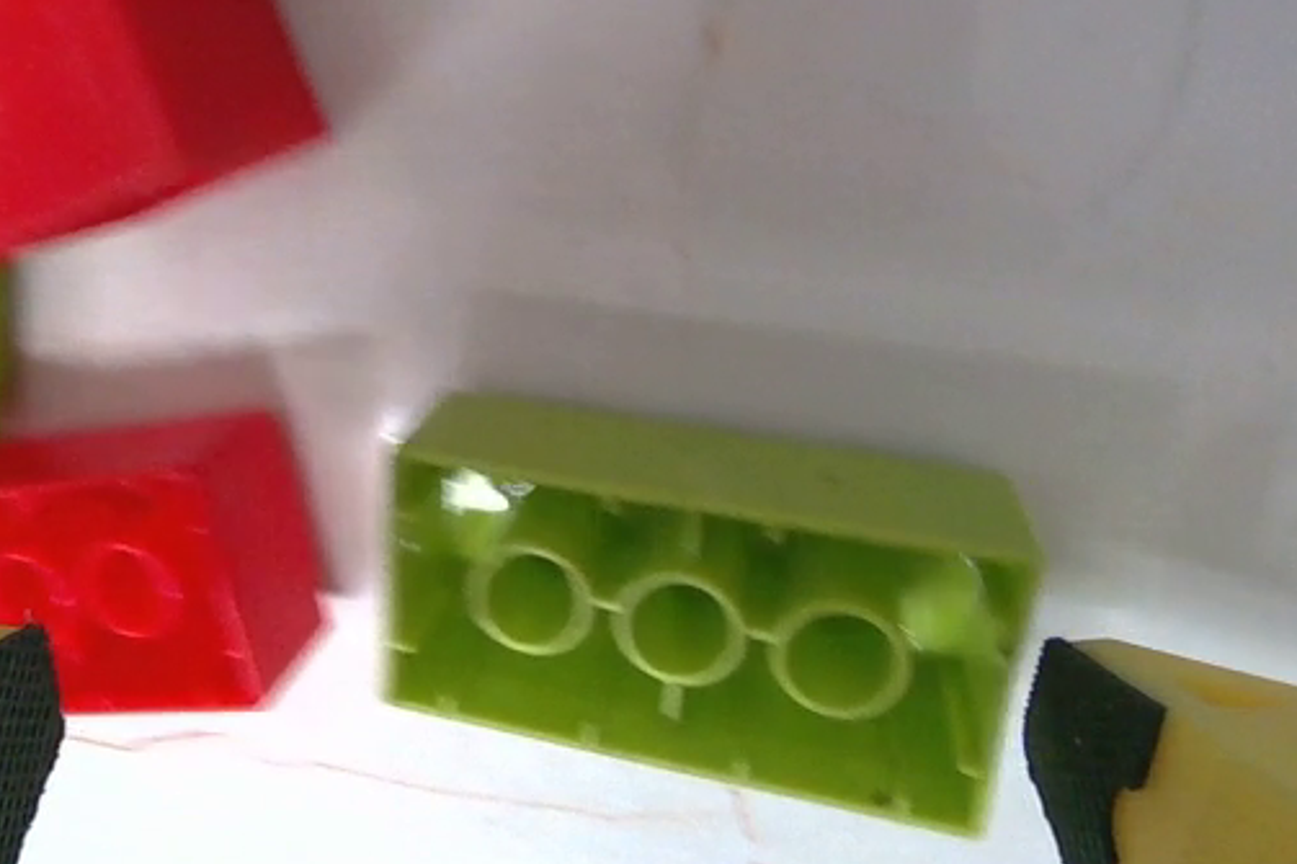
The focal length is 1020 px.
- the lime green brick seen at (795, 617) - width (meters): 0.037
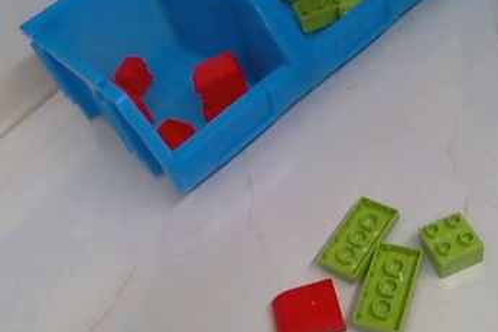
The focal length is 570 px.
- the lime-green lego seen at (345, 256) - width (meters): 0.030
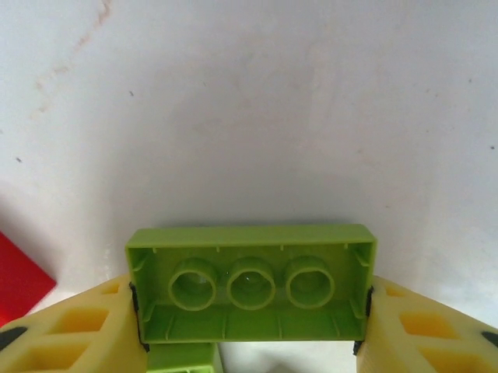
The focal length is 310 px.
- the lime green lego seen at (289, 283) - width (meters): 0.030
